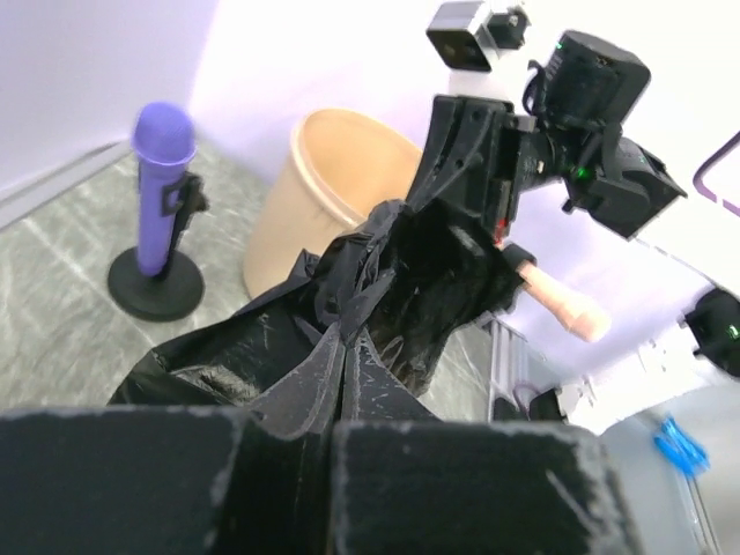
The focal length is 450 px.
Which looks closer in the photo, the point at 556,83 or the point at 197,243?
the point at 556,83

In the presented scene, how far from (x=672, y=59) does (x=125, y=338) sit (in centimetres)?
76.1

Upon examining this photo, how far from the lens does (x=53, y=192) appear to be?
58.4 cm

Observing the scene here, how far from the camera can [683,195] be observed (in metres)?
0.36

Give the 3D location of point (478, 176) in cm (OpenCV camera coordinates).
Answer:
(7.7, -7.3, 31.8)

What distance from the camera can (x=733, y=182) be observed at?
571 millimetres

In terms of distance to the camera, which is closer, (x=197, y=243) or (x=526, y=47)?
(x=526, y=47)

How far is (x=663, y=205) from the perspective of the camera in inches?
14.53

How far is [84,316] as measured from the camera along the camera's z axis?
1.674ft

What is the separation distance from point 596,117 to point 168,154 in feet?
1.10

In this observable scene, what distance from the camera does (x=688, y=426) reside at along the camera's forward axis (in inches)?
39.93

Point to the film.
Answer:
(399, 271)

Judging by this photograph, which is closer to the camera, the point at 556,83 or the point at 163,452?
the point at 163,452

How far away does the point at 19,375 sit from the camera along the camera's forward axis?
44.2 cm

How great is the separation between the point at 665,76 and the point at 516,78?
1.375ft

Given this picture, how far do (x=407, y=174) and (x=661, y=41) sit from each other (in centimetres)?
36.1

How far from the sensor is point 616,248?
0.78 metres

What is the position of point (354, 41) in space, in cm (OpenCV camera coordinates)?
(-2.1, -36.1, 67.9)
